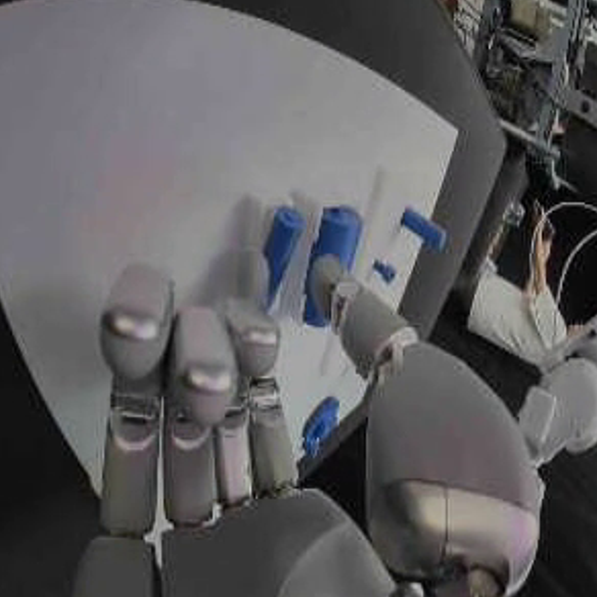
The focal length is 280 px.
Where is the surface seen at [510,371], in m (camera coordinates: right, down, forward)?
(1.462, 0.367, 1.530)

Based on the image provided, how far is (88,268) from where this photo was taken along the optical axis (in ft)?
0.29

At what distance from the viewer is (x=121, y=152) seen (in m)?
0.08

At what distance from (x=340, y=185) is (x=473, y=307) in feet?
4.65

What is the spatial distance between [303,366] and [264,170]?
0.495 ft

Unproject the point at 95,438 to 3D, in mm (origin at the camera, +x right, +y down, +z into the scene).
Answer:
(-112, 59, 117)

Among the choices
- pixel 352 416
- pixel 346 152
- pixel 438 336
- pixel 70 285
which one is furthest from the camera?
pixel 438 336

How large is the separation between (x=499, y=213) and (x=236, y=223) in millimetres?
1450

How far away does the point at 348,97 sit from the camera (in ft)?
0.47

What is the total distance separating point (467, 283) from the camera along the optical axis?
1290mm

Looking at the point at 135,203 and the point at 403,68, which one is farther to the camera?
the point at 403,68

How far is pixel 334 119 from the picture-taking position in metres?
0.14

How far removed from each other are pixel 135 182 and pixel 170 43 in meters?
0.04

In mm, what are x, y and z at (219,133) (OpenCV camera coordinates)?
(-32, -55, 105)

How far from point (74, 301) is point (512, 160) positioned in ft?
5.08

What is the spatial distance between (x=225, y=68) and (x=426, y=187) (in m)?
0.24

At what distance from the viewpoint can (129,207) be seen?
0.09m

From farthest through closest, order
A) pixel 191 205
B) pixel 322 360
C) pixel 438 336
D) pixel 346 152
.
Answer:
pixel 438 336 > pixel 322 360 > pixel 346 152 > pixel 191 205

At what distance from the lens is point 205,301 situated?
136 millimetres

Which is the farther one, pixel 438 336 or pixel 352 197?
pixel 438 336

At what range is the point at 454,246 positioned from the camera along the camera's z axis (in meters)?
0.51

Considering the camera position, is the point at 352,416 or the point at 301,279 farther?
the point at 352,416

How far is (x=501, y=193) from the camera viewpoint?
1.09 meters
